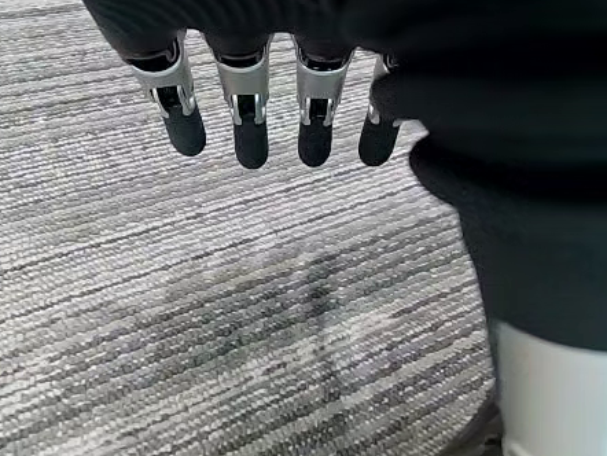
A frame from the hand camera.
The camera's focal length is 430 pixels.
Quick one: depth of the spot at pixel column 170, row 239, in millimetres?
229 mm.
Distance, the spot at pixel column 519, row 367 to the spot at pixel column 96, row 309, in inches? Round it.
7 in.
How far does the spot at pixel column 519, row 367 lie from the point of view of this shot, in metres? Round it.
0.07 m.
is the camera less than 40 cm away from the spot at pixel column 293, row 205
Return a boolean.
True
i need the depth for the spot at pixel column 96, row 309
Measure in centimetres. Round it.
20 cm.
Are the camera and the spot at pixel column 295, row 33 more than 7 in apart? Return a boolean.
False
